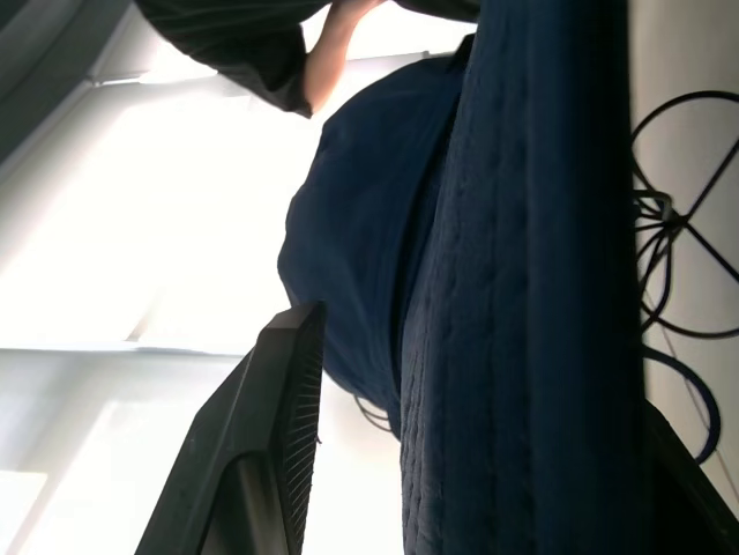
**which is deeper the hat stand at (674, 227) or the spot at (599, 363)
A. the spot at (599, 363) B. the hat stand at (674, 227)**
B

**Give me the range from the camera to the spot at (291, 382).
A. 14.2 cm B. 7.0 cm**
B

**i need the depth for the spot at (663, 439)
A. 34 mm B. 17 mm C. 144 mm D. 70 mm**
D

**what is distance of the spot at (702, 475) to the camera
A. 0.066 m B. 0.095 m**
A

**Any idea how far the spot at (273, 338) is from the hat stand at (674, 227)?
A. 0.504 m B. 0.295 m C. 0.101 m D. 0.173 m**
B

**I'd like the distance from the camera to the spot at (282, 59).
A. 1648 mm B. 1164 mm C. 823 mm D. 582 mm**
C

